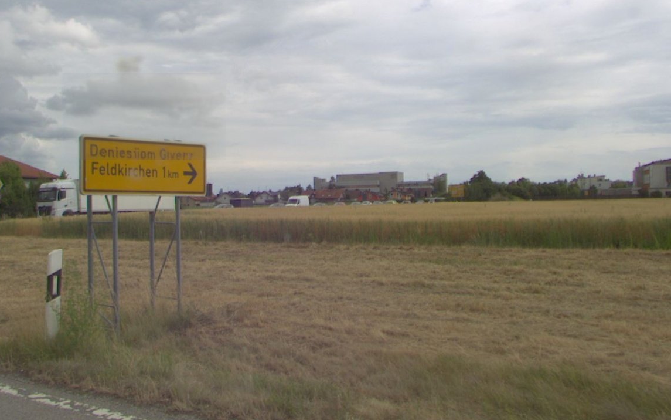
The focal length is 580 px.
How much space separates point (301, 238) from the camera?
2175cm

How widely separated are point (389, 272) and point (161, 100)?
689 cm

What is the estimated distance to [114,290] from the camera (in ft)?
35.8

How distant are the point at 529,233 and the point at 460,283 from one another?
9121 mm

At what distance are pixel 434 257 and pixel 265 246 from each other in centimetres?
629

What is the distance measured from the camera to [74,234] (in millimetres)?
25150

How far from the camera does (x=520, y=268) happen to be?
12.5 m

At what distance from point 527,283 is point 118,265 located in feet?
32.1

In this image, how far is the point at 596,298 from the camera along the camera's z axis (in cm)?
969

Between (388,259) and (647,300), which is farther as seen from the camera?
(388,259)

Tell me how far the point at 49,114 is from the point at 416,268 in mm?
8973

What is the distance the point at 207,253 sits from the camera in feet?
57.9

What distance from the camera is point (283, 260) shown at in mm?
15030

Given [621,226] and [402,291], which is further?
[621,226]

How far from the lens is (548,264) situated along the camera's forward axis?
47.8ft

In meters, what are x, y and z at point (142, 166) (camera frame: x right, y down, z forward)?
(-2.44, -0.53, 7.02)

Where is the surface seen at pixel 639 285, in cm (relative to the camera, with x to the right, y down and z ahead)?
(524, 125, 1083)

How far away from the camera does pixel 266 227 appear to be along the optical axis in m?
23.0

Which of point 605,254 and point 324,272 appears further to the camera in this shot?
point 605,254

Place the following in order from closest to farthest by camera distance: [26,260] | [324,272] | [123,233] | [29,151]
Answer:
1. [29,151]
2. [324,272]
3. [26,260]
4. [123,233]

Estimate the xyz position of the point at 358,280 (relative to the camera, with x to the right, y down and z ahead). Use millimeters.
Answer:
(440, 1344, 11808)

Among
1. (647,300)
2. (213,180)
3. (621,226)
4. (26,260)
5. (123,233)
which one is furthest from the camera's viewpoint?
(123,233)

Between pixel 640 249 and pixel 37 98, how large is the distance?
56.6ft
